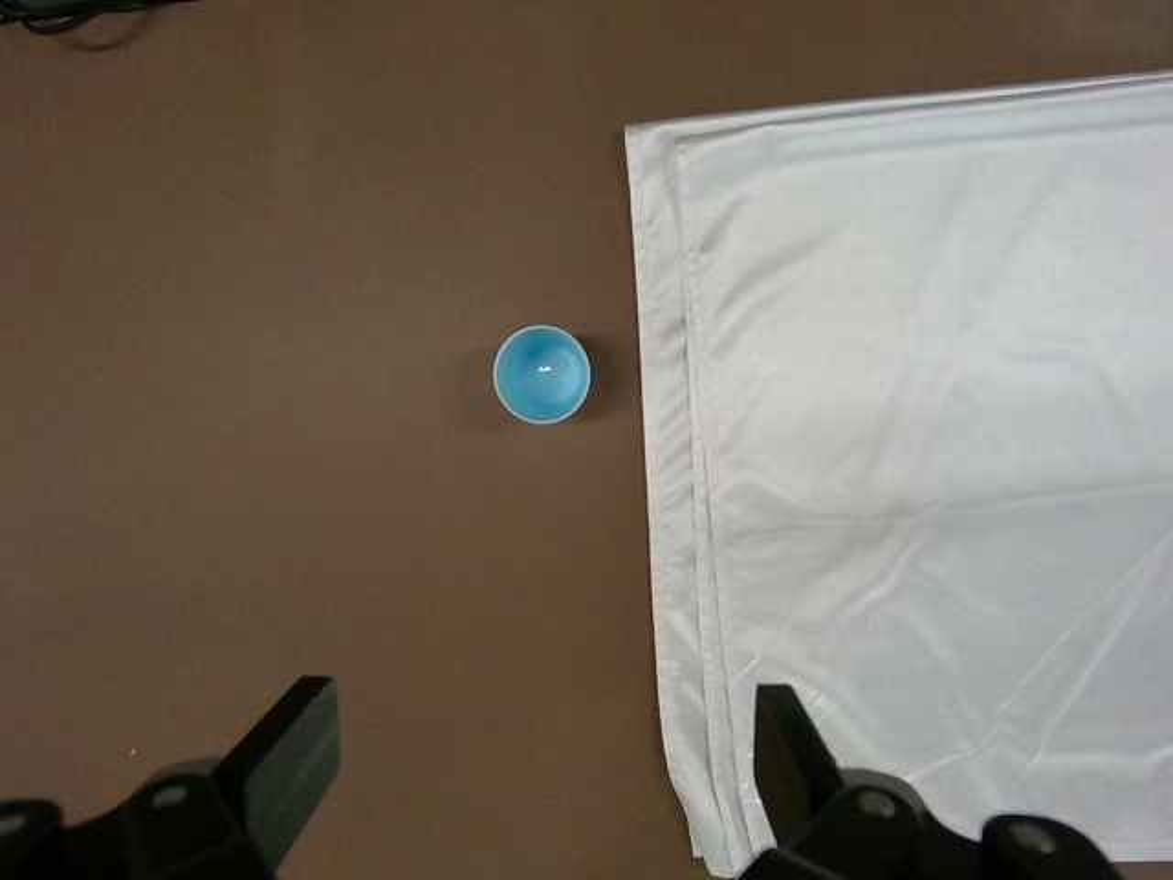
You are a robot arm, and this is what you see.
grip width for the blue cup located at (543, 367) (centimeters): 8.2
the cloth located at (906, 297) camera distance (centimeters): 61.8
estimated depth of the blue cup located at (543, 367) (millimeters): 632
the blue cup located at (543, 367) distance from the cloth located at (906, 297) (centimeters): 32.4
